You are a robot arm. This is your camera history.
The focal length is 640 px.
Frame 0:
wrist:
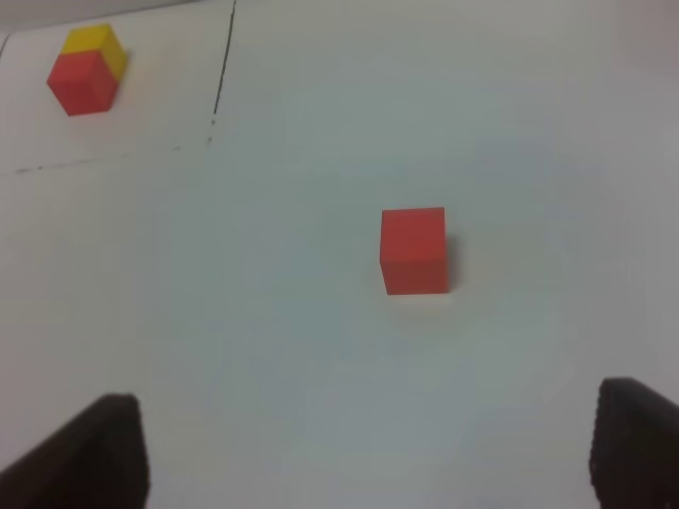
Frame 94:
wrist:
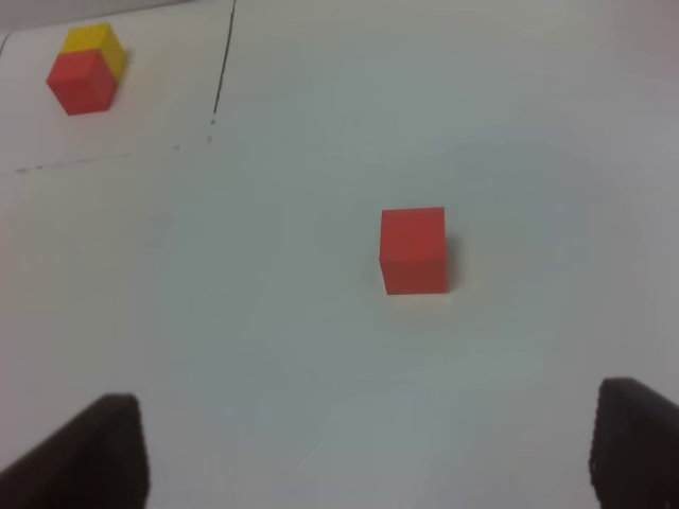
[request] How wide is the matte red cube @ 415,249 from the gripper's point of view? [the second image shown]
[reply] 4.1 centimeters.
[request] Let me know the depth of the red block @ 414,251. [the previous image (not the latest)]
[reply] 39.5 centimeters.
